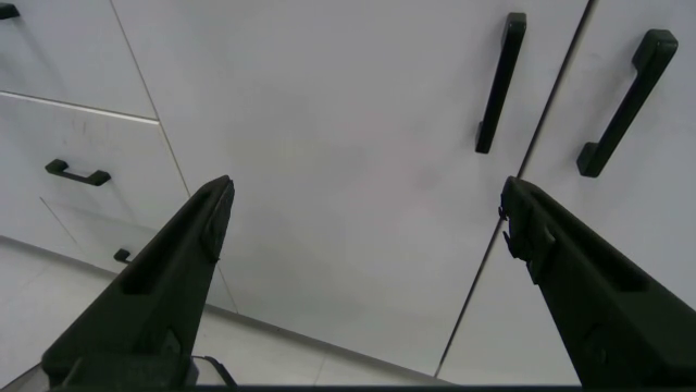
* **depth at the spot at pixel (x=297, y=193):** 403 mm.
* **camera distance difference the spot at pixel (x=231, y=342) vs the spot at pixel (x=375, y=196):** 354 mm.
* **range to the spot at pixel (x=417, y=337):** 553 mm.
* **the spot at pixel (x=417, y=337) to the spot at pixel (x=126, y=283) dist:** 543 mm.
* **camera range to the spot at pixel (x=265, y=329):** 741 mm.
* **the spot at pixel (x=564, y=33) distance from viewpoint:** 231 mm.
